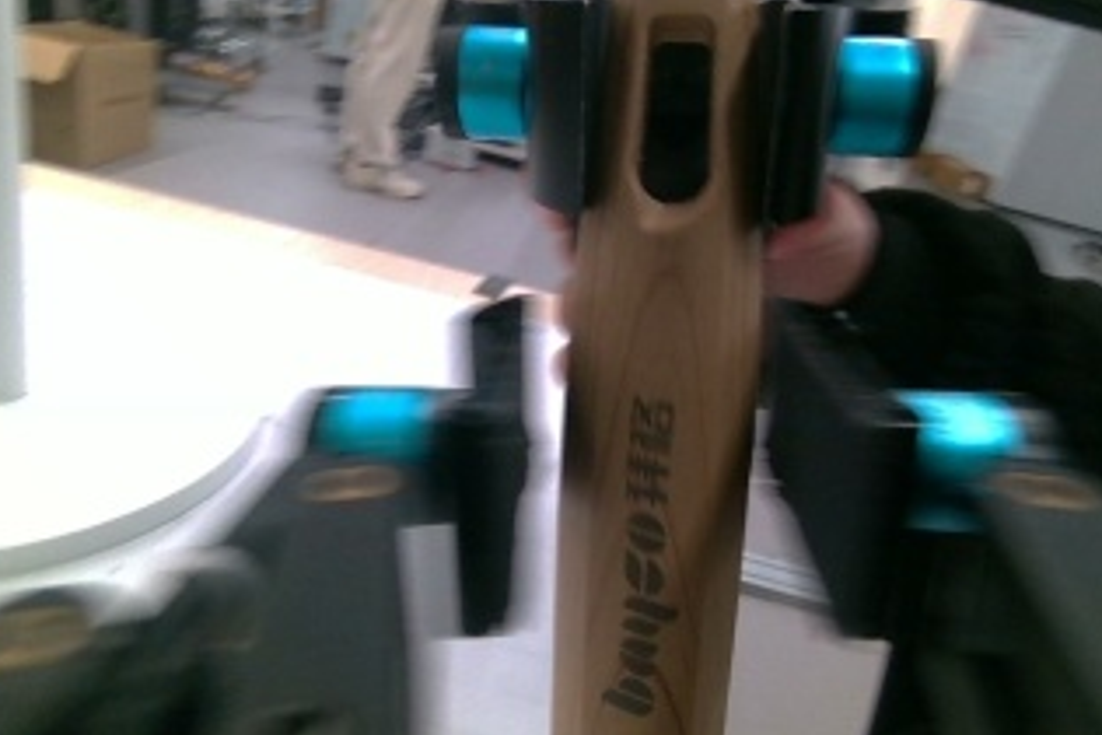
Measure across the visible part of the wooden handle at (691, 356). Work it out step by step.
Actual size ≈ 2.0 cm
Opposite edges: (572, 350), (757, 360)
Size in the image = sqrt((757 - 572)^2 + (360 - 350)^2) = 185 px
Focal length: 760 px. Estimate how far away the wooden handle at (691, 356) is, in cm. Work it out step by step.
Depth = focal length * actual size / size in the image = 760 * 2.0 / 185 = 8.2 cm
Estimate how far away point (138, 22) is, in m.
3.119
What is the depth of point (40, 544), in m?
0.261
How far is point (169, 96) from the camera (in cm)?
330.1
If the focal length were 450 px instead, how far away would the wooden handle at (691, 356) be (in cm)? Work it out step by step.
Depth = focal length * actual size / size in the image = 450 * 2.0 / 185 = 4.9 cm
